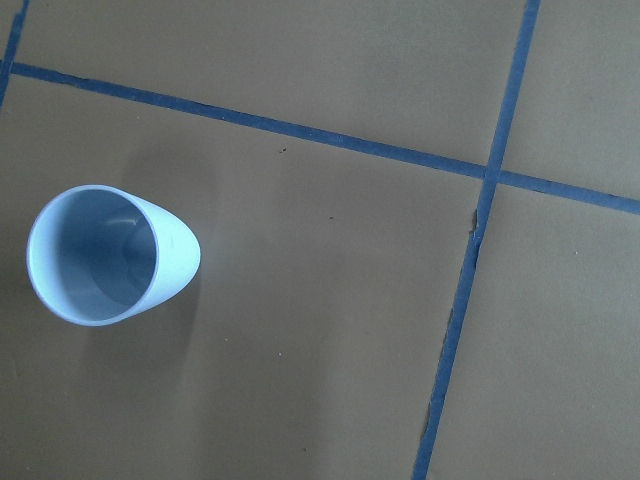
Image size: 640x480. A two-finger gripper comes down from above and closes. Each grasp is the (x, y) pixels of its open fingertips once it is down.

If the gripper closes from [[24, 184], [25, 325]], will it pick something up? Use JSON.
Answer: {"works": false, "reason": "misses"}

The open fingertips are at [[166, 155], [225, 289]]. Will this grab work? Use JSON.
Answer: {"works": false, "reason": "slips"}

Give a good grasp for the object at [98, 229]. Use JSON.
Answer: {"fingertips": [[161, 314], [164, 197]]}

